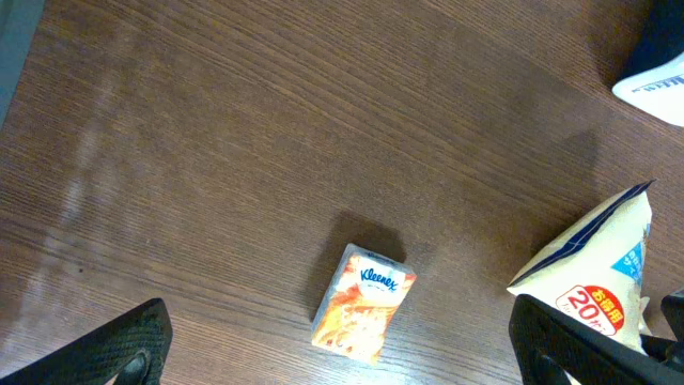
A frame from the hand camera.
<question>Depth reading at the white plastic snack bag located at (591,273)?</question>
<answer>238 millimeters</answer>
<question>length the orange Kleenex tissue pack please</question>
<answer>75 millimeters</answer>
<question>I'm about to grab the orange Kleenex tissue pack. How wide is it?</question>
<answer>49 millimeters</answer>
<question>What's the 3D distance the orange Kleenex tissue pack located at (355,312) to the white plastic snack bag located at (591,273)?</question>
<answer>166 millimeters</answer>
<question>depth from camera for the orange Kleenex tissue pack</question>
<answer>239 millimeters</answer>
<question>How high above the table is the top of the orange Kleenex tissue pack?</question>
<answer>33 millimeters</answer>
